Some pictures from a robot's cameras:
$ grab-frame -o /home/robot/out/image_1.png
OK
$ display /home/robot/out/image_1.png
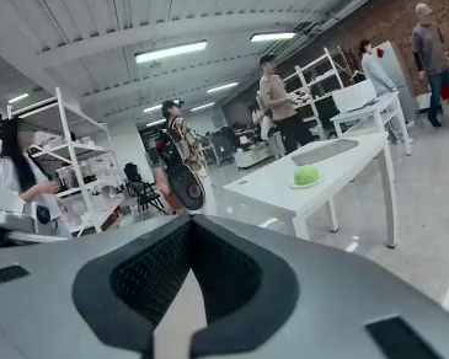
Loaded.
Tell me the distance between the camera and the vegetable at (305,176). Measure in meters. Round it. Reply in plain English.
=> 0.7 m or so.
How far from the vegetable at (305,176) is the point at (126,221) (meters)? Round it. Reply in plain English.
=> 3.2 m
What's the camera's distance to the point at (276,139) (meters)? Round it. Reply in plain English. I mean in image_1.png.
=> Roughly 4.3 m.
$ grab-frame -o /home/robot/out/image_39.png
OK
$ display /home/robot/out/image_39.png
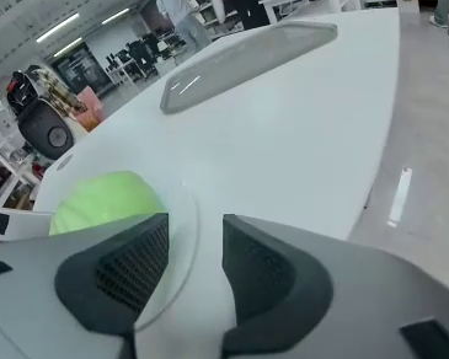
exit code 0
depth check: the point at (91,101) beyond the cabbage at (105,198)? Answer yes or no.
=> yes
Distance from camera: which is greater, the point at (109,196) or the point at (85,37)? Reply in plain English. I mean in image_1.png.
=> That's the point at (109,196).
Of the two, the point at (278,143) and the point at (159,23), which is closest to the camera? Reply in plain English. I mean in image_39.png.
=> Looks like the point at (278,143).
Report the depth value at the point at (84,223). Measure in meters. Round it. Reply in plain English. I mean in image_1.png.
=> About 1.6 m.
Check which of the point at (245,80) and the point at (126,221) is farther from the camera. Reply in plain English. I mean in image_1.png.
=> The point at (245,80) is more distant.
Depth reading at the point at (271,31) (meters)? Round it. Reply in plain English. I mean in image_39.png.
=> 0.4 m or so.
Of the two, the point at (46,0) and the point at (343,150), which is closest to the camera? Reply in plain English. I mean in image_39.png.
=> The point at (343,150), by the look of it.
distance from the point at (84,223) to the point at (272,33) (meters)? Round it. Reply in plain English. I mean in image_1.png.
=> 4.2 m or so.
